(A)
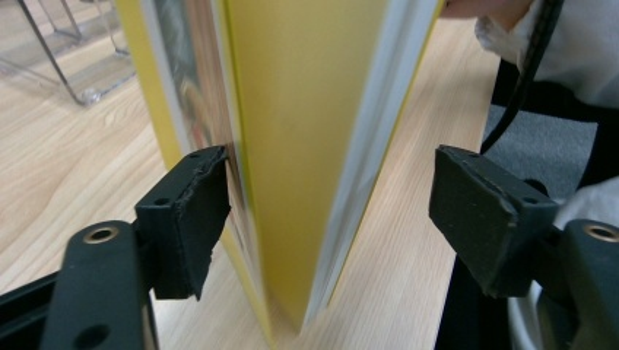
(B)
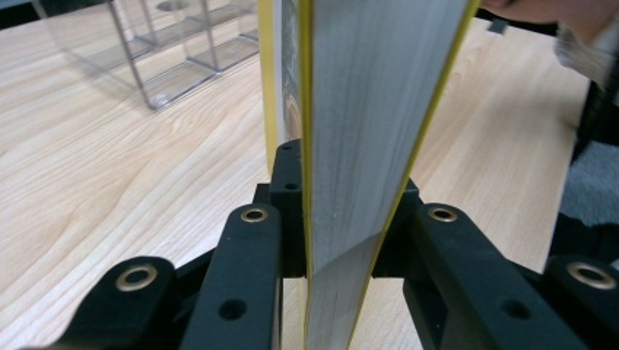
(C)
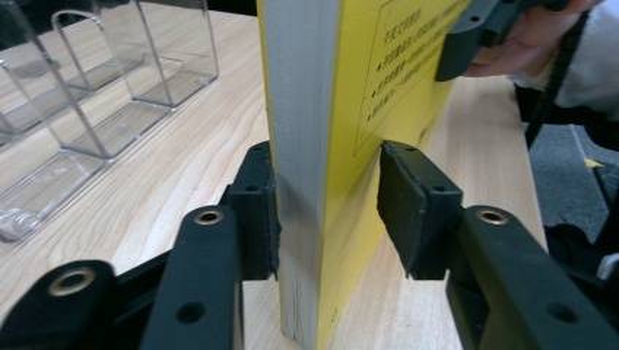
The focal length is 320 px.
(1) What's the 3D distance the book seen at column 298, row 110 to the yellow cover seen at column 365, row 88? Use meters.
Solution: Approx. 0.018 m
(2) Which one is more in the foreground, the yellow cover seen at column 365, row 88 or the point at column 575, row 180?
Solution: The yellow cover seen at column 365, row 88
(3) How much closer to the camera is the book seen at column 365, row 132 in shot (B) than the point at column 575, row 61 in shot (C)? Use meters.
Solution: 0.192 m
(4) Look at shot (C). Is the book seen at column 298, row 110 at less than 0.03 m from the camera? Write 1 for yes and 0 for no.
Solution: 0
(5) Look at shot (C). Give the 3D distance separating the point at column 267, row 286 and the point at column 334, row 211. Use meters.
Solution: Approx. 0.104 m
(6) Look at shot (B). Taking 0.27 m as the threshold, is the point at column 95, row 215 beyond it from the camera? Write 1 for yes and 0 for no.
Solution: 0
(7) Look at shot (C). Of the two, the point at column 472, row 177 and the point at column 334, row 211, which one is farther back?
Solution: The point at column 472, row 177
